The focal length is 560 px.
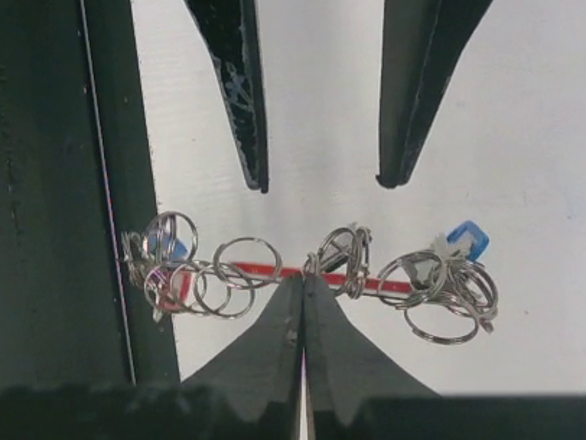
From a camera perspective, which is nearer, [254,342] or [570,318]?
[254,342]

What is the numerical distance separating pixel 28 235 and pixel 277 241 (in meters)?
0.174

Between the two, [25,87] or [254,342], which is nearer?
[254,342]

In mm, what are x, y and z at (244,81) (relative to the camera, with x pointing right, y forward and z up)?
(-10, 114, 28)

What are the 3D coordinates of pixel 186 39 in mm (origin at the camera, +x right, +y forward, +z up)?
(-75, 401, 128)

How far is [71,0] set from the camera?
1.297 ft

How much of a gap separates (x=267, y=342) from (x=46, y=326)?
34.9cm

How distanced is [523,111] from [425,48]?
33.7 cm

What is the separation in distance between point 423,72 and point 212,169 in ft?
0.993

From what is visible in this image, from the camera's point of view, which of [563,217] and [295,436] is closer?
[295,436]

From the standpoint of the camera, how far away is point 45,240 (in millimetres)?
397

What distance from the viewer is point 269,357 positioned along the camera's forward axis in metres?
0.091

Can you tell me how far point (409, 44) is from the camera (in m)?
0.114

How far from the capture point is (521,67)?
410 millimetres

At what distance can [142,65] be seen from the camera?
0.401m

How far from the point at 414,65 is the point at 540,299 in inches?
13.84

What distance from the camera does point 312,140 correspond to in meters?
0.406

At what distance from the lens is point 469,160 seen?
40.9cm

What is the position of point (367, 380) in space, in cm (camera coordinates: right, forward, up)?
(1.1, 8.1, -2.3)

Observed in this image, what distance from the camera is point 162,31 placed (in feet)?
1.315

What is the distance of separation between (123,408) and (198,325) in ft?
1.253
